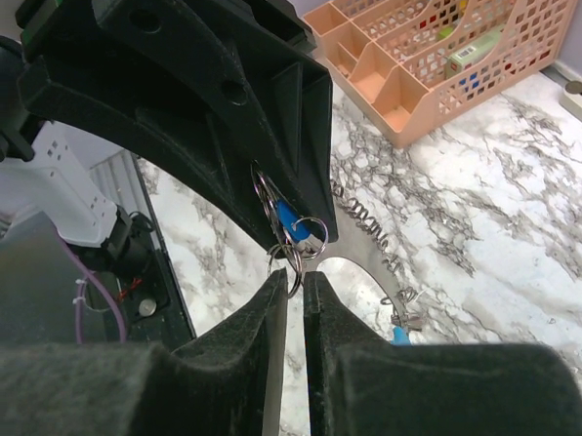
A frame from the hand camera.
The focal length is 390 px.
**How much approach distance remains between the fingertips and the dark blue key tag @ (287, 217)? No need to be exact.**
3 cm.

